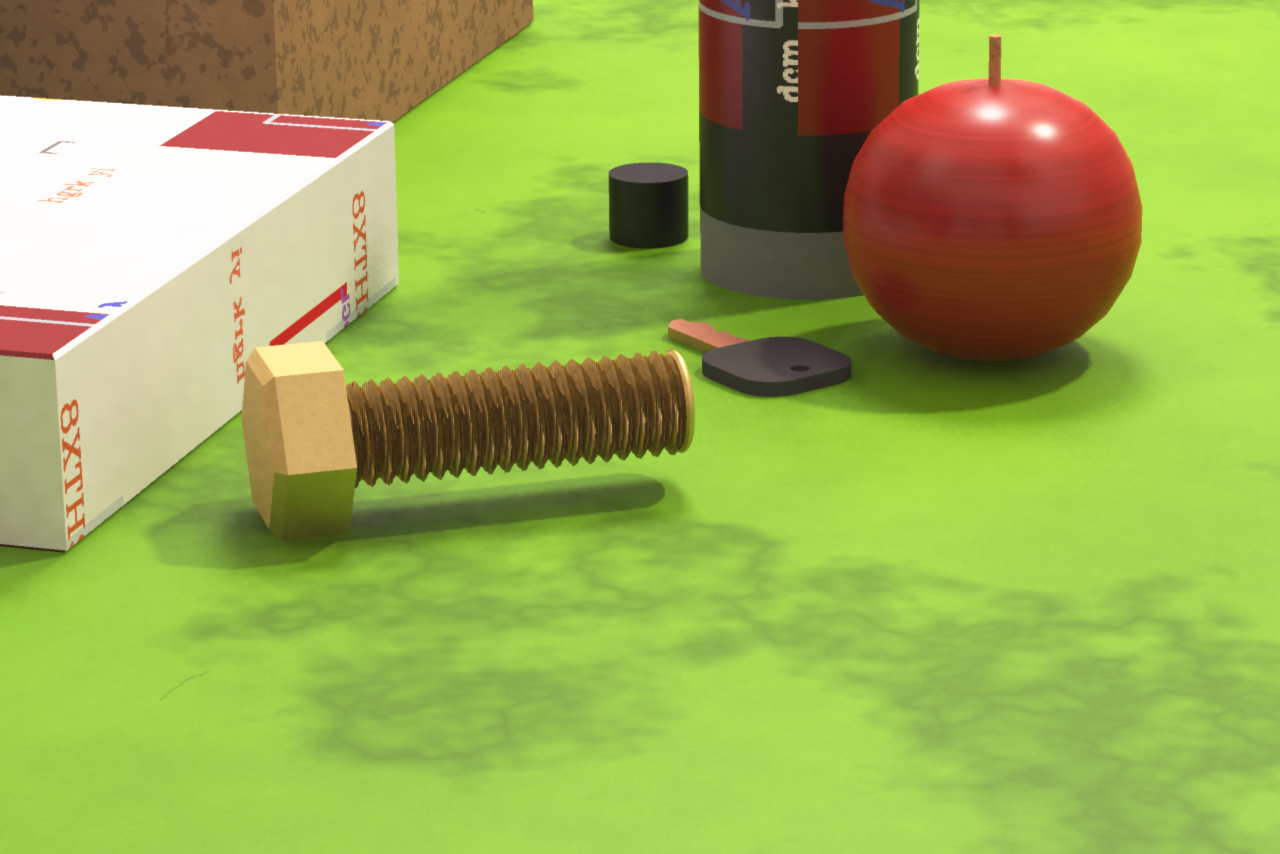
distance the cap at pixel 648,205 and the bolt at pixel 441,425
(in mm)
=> 182
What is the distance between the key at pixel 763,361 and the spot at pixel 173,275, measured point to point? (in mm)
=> 127
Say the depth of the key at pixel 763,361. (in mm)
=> 799
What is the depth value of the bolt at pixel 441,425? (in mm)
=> 714
